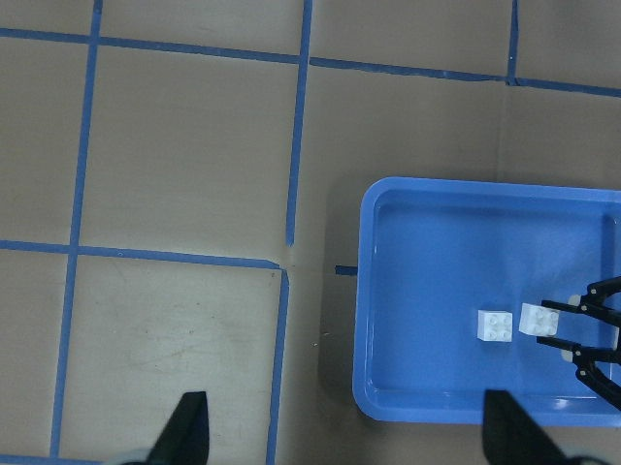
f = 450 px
the white block at (495,325) fingertip range ... 40.1 centimeters.
axial distance tip to the blue tray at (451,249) ... 37.3 centimeters.
gripper lateral delta to the blue tray ... Right: 14.8 centimeters.
